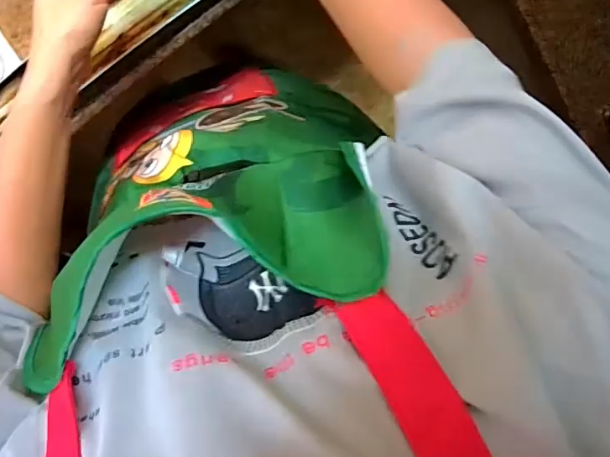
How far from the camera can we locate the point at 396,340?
0.653 feet

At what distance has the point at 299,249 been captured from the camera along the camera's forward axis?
257 millimetres

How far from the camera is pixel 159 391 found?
0.20 metres

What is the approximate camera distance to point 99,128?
94.2 centimetres

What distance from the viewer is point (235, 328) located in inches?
9.13

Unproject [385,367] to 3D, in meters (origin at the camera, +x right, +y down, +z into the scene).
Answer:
(0.031, 0.054, 0.191)

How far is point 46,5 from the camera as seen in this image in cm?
31.2

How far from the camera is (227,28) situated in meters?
1.07

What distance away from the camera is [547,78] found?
0.62 m

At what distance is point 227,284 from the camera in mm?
270
